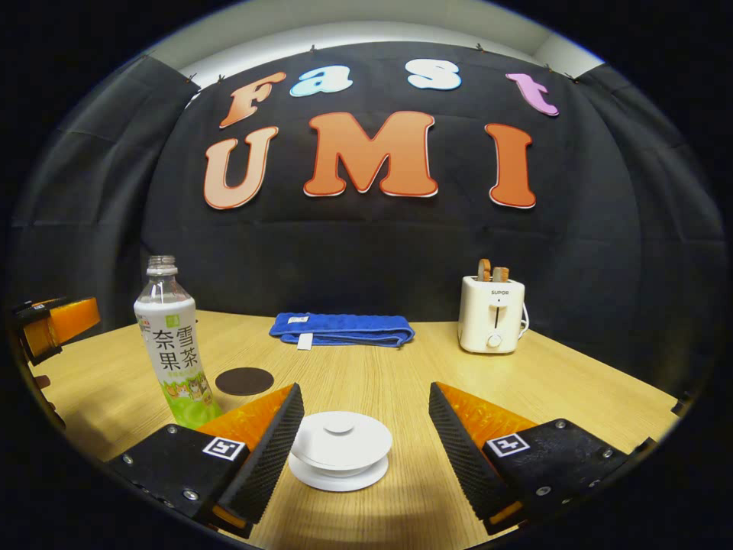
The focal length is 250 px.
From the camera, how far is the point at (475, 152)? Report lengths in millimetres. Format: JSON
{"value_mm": 593}
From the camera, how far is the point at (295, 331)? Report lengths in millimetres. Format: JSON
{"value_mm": 546}
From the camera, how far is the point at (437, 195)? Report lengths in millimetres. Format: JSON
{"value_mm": 635}
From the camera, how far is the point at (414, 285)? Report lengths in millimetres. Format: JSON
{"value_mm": 684}
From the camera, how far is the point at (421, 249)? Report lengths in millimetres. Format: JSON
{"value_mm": 666}
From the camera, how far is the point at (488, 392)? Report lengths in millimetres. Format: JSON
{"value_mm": 296}
